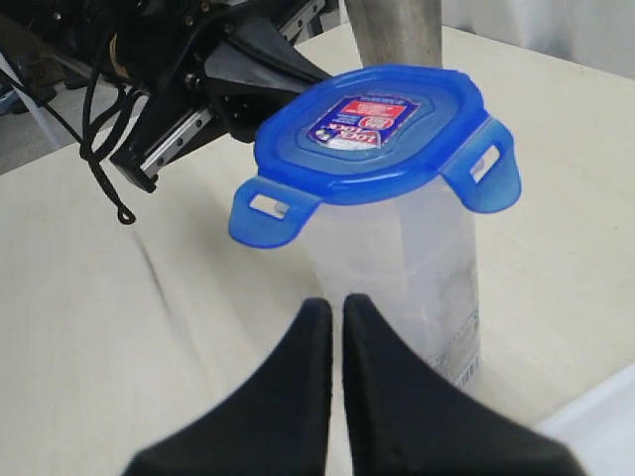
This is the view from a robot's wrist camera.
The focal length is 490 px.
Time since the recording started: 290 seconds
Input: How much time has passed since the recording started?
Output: 290 seconds
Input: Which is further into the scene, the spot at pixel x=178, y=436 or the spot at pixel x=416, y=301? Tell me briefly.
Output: The spot at pixel x=416, y=301, I'd say.
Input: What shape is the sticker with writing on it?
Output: The sticker is roughly rectangular.
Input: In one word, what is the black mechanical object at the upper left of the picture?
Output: Hand
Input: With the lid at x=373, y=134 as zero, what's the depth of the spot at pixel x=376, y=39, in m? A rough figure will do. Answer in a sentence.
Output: The spot at pixel x=376, y=39 is 0.25 m farther back.
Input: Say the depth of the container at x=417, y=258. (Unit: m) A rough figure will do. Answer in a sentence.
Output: The depth is 0.18 m.
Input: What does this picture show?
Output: A black robotic hand is beside a clear plastic container with a blue lid on a pale tabletop, seen from above a dark gripper.
